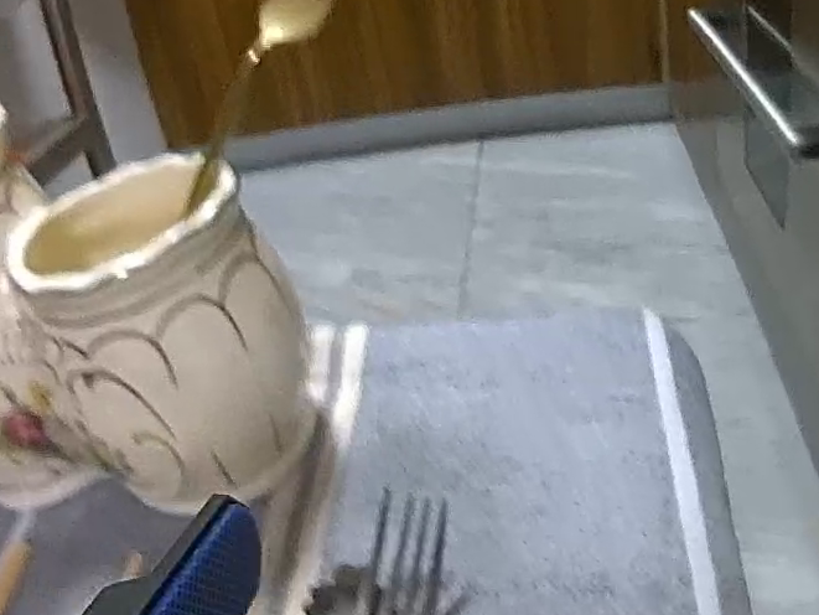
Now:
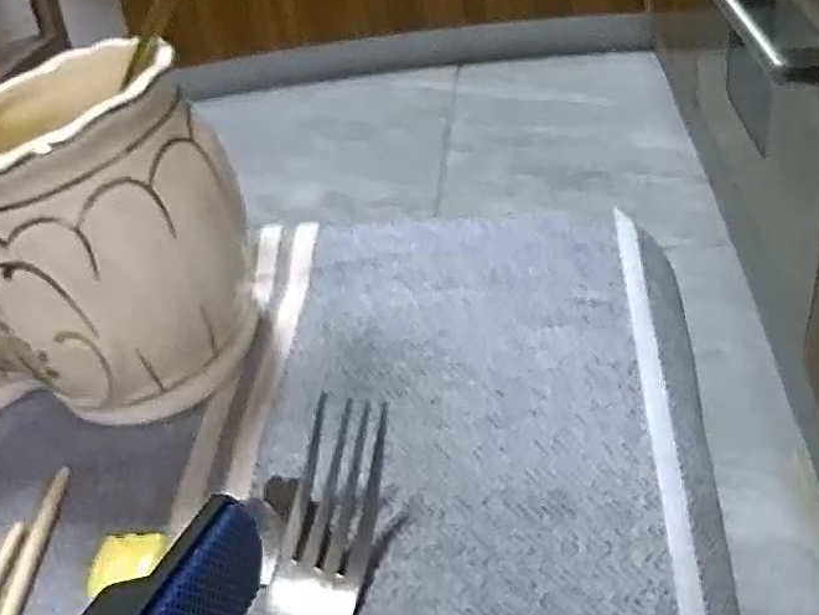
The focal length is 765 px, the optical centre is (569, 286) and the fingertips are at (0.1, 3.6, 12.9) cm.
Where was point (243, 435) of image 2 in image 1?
[308, 525]
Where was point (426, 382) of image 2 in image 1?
[477, 475]
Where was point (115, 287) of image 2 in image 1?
[191, 394]
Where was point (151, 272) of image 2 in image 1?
[224, 381]
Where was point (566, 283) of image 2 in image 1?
[601, 380]
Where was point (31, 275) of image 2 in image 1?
[112, 383]
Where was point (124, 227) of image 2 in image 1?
[199, 341]
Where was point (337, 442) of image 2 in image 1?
[400, 533]
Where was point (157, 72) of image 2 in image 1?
[224, 197]
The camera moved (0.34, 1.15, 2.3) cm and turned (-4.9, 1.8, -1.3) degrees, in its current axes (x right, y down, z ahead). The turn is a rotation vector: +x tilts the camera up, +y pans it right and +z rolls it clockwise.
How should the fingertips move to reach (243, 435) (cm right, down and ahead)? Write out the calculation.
In image 1: (308, 525)
Lens distortion: too large to triangulate
Depth ≈ 20.6 cm
Right of the camera ≈ -9.5 cm
Down from the camera ≈ 4.4 cm
From the fingertips = (right, down, depth) − fingertips = (-9.5, 4.4, 20.6) − (0.1, 3.6, 12.9) = (-9.6, 0.8, 7.7) cm
Is that point where the fingertips would close? no
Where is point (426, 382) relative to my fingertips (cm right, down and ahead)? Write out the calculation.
In image 1: (477, 475)
Lens distortion: small
Corrected for the turn = (477, 475) rotated by (4.9, -1.8, 1.3) degrees = (451, 405)
Disparity in x = 451 − 426 = 25 px
Pixels from centre = 451 − 569 = -118 px
Depth = (focal length × move right − pixels from centre × move ahead) ÷ disparity = (765 × 0.34 − (-118) × 2.3) ÷ 25 = (260.1 − (-271.4)) ÷ 25 = 531.5 ÷ 25 = 21.3 cm
Right of the camera = (x − centre x) × depth ÷ focal length = (426 − 569) × 21.3 ÷ 765 = -4.0 cm
Down from the camera = (y − centre y) × depth ÷ focal length = (382 − 286) × 21.3 ÷ 765 = 2.7 cm
From the fingertips = (right, down, depth) − fingertips = (-4.0, 2.7, 21.3) − (0.1, 3.6, 12.9) = (-4.1, -0.9, 8.4) cm
Is that point where the fingertips would close? no
